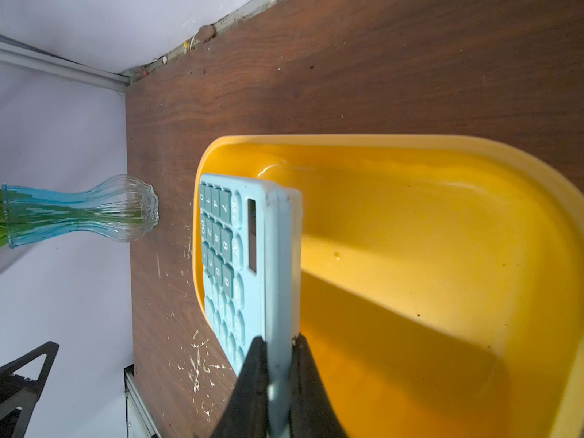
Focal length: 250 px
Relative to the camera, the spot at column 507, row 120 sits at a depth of 0.136 meters.
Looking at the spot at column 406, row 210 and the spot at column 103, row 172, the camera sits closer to the spot at column 406, row 210.
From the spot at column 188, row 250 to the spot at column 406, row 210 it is 0.325 meters.
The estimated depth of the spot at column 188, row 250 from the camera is 0.380 meters.
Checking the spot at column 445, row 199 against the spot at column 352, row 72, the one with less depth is the spot at column 445, row 199.
